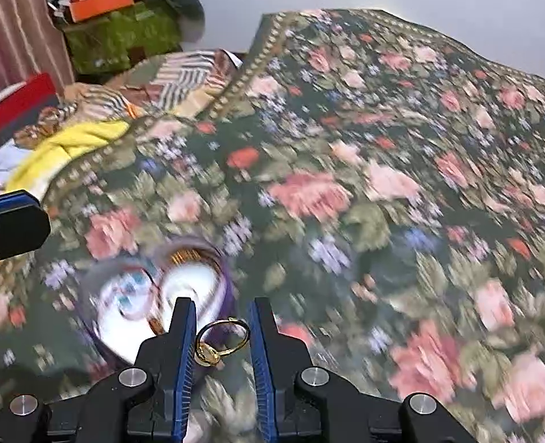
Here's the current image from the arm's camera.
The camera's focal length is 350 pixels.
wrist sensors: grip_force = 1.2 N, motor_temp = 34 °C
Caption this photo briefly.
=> Gripper holding a ring over floral fabric
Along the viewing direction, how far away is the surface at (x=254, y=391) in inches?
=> 7.5 inches
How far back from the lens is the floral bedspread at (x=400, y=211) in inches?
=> 10.4 inches
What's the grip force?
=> 1.2 N
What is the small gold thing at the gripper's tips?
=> A ring
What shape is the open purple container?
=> It looks heart-shaped.
